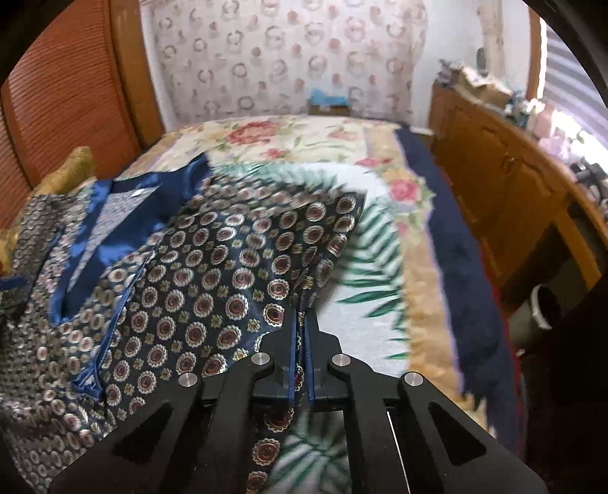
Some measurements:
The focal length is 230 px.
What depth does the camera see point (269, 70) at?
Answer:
1.487 m.
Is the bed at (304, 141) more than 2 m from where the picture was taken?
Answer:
No.
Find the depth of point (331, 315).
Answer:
0.139 m.
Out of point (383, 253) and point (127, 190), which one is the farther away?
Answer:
Point (127, 190).
